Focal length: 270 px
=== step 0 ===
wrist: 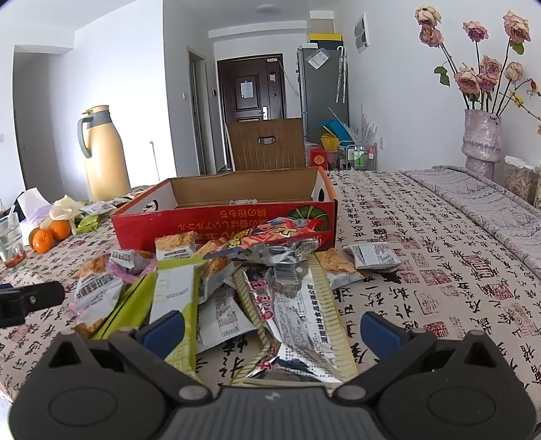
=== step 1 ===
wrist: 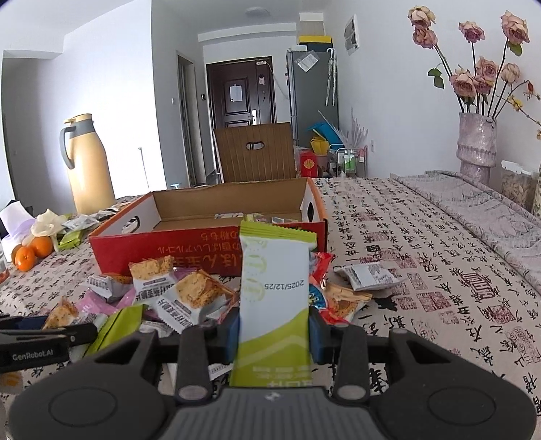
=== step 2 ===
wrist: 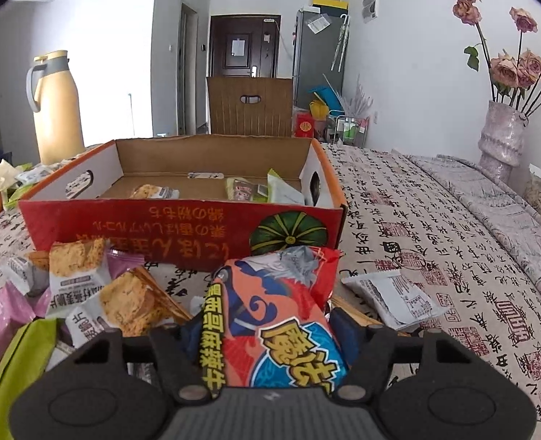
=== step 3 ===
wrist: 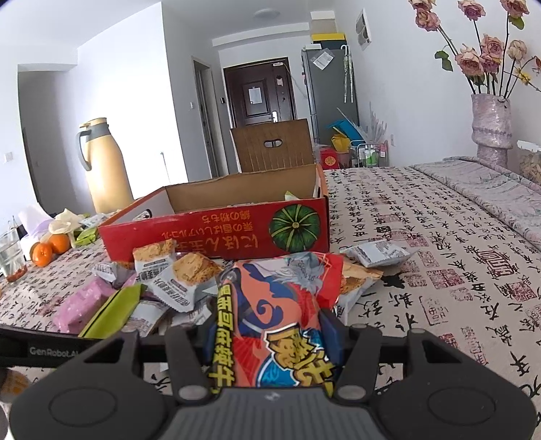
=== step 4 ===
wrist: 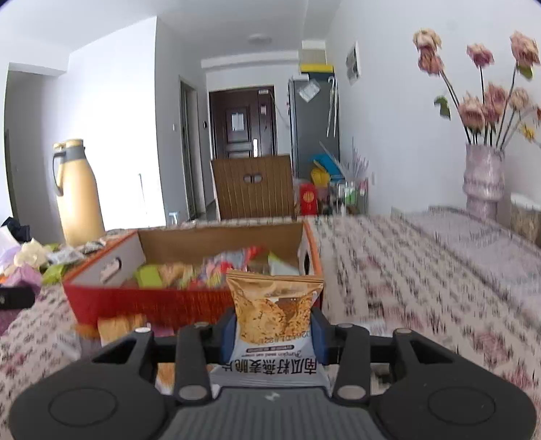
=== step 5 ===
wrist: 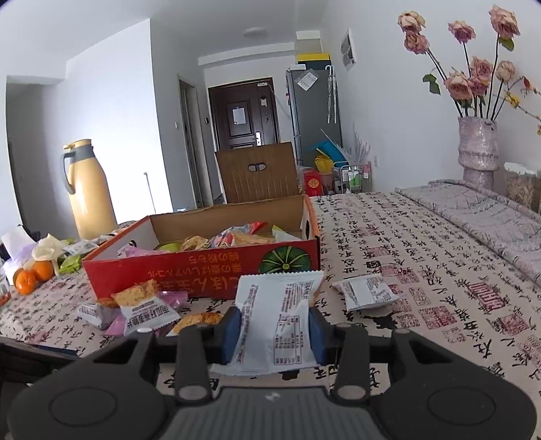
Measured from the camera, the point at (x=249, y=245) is twenty-nine centimetres away.
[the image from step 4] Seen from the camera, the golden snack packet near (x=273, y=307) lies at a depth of twelve centimetres.
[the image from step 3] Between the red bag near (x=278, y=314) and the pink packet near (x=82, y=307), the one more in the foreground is the red bag.
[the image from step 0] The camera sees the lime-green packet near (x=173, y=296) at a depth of twenty-three centimetres.
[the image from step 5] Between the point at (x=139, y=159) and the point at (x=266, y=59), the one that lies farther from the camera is the point at (x=266, y=59).
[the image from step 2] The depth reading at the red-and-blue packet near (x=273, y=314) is twelve centimetres.
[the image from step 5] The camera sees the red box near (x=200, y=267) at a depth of thirty centimetres.
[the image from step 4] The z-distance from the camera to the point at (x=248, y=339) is eleven centimetres.
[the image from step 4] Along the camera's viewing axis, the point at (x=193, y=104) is three hundred ninety-four centimetres out.
